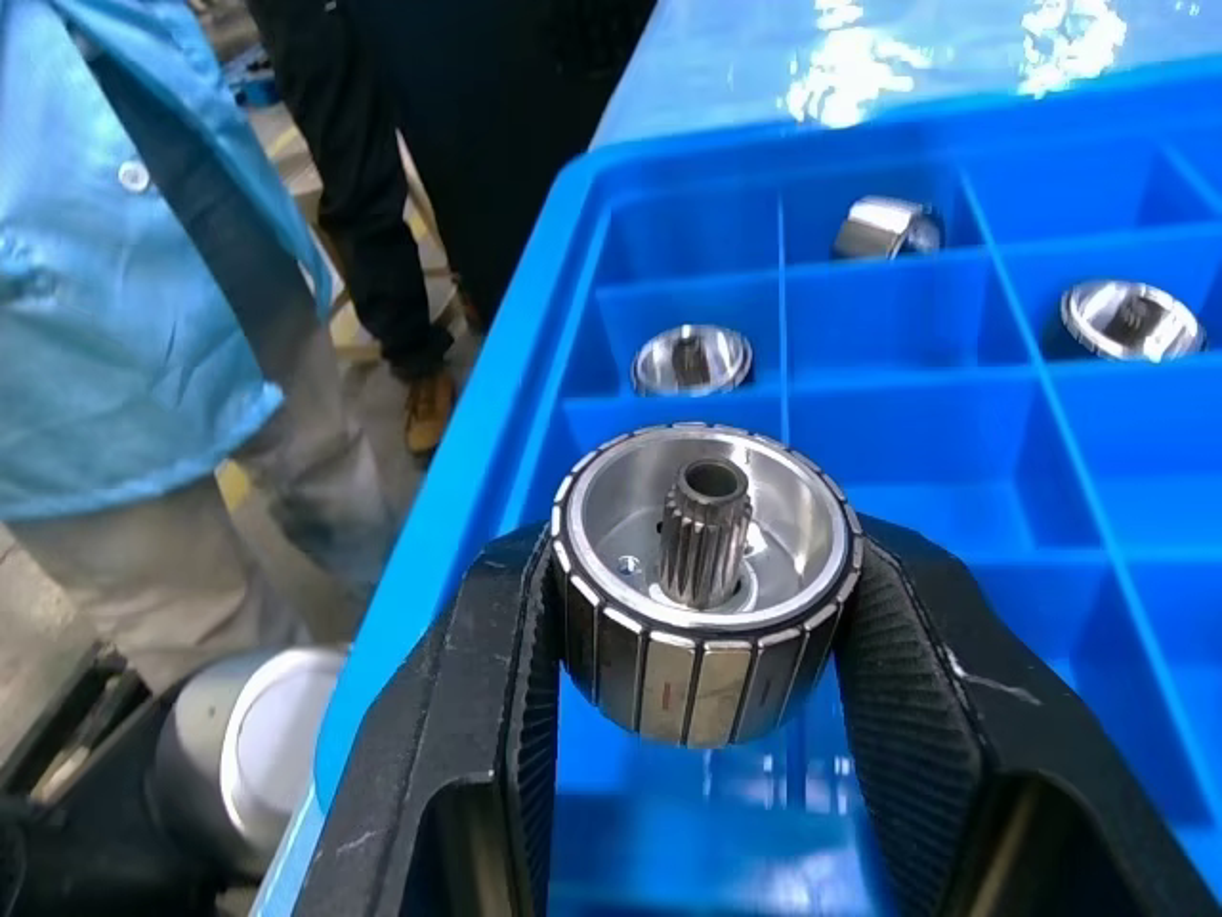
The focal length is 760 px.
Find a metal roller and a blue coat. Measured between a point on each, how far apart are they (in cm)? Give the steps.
Metal roller: at (705, 575), depth ~ 7.9 cm
Blue coat: at (115, 287), depth ~ 46.5 cm
Difference in the image plane ~ 33.8 cm
Depth difference = 46.5 - 7.9 = 38.6 cm
Total distance = sqrt(difference in the image plane**2 + depth difference**2) = sqrt(33.8**2 + 38.6**2) = 51.3 cm
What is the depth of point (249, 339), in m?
0.64
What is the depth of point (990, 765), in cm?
5.8
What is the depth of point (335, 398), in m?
0.81
